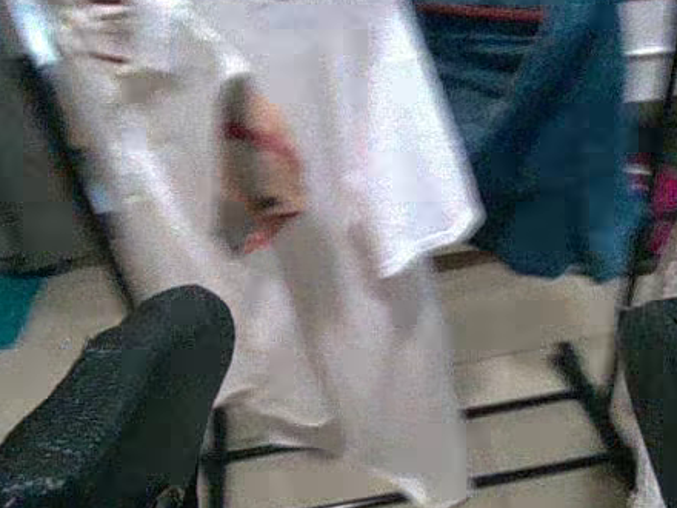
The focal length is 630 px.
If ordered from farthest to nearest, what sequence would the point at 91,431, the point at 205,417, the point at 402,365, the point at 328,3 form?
the point at 402,365, the point at 328,3, the point at 205,417, the point at 91,431

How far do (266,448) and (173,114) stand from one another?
0.643 m

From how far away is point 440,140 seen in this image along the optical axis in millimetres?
571

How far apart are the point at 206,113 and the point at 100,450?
53.8 centimetres

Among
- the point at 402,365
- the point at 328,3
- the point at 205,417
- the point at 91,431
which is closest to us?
the point at 91,431

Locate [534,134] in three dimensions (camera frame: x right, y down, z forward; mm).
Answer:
(198, -120, 627)

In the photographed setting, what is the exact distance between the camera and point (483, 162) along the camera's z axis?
626 mm

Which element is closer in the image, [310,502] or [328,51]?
[328,51]

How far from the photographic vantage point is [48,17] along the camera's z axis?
63.8cm

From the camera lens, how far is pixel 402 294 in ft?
2.282

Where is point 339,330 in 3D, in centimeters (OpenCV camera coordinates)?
(0.2, 9.1, 74.8)

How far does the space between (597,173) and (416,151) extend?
20.8 centimetres

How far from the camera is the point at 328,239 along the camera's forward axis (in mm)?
650

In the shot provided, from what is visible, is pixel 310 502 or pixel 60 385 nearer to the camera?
pixel 60 385

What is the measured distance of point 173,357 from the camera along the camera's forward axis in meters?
0.080

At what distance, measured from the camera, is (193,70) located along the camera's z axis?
558 mm

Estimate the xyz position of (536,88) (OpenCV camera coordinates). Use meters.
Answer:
(0.183, -0.153, 0.576)

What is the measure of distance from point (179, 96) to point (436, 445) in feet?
1.835

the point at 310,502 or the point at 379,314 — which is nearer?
the point at 379,314

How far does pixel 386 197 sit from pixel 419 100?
0.092 meters

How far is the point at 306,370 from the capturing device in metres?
0.786

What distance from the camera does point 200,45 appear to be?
1.778ft

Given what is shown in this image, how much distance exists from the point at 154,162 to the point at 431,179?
276 mm
